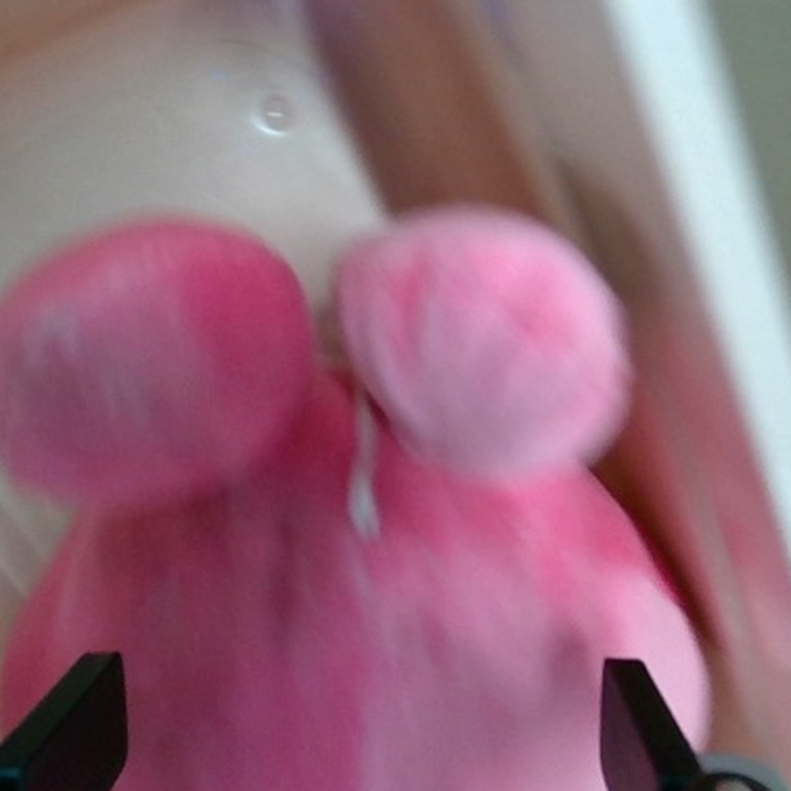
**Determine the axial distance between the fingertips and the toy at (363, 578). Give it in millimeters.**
8 millimeters

